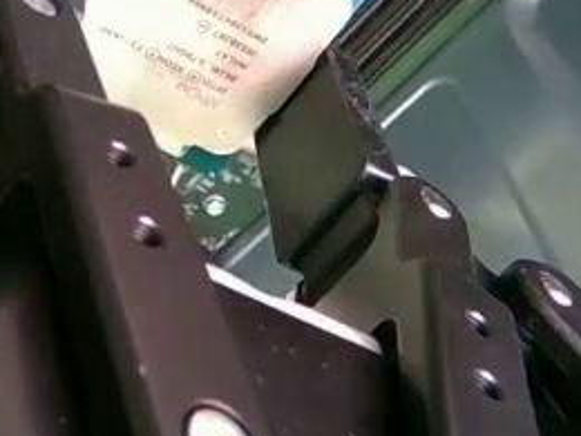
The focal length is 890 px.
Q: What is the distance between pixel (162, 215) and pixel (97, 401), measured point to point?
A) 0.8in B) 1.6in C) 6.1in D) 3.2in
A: A) 0.8in
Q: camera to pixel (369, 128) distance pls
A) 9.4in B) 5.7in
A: B) 5.7in
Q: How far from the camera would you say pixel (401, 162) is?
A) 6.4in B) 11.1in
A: B) 11.1in
